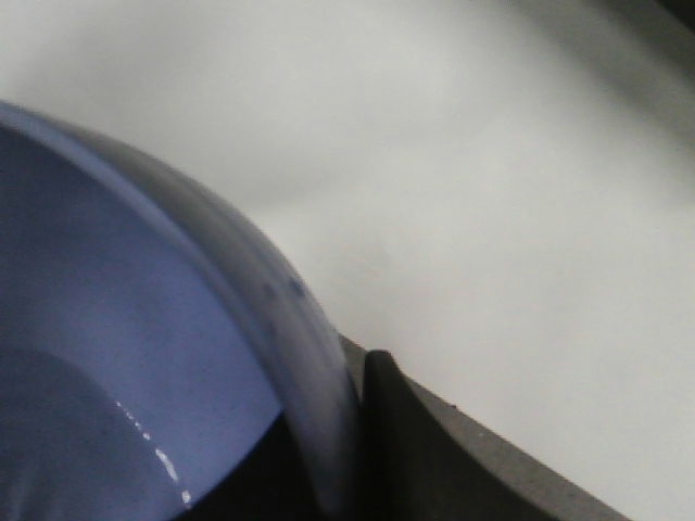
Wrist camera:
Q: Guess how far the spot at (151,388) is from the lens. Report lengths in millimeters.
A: About 166 mm from the camera.
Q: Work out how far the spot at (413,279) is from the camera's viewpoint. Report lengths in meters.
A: 0.366 m or so.
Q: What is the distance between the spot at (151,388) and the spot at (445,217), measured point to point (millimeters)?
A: They're about 207 mm apart.
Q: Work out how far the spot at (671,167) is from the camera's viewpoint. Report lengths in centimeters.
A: Around 26.4 cm.
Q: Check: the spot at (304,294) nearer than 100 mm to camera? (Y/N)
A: N.
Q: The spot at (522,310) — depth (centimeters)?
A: Estimated at 35.9 cm.
